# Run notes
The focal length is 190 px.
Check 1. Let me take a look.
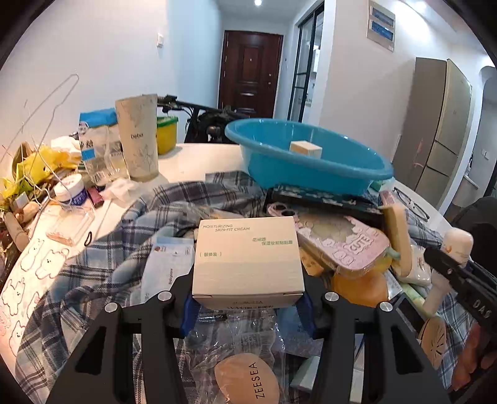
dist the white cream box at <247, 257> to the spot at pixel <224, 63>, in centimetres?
411 centimetres.
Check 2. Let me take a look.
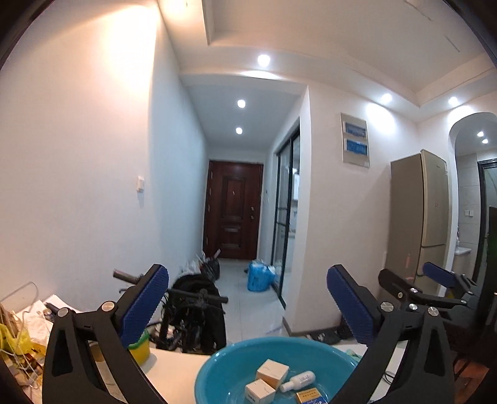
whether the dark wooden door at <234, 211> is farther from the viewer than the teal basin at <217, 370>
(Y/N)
Y.
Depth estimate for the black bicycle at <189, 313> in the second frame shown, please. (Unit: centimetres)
100 centimetres.
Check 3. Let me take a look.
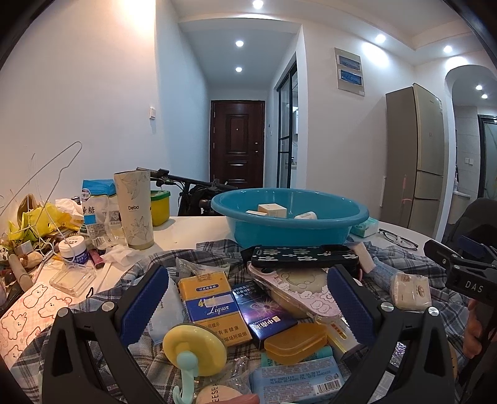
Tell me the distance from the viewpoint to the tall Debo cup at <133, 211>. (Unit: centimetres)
33 centimetres.
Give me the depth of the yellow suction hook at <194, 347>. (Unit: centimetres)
12 centimetres.
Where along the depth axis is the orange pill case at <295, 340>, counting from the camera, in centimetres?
14 centimetres.
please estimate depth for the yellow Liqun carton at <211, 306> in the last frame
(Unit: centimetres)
17 centimetres.
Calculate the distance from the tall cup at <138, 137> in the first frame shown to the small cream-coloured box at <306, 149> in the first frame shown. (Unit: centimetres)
34 centimetres.
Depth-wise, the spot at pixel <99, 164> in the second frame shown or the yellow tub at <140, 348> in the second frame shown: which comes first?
The yellow tub at <140, 348> in the second frame shown.
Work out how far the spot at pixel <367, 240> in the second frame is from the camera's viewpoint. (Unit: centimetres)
147 centimetres.
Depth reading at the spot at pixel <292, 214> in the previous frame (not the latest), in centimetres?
226 centimetres.
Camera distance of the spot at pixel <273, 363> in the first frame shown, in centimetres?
11 centimetres.
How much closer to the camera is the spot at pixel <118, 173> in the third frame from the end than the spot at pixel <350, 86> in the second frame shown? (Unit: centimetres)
108 centimetres.
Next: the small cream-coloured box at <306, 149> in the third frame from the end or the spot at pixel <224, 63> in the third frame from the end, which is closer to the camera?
The small cream-coloured box at <306, 149> in the third frame from the end.
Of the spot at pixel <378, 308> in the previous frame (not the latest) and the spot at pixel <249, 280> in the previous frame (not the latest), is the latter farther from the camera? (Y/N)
Y.
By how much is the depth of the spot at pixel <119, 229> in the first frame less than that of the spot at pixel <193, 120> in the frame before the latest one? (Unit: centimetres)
209 centimetres.
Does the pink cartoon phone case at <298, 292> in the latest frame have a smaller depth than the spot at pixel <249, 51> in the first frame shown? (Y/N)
Y.
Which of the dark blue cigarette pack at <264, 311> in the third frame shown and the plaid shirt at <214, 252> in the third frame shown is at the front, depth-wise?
The dark blue cigarette pack.
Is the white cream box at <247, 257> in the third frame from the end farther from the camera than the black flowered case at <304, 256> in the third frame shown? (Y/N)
N.
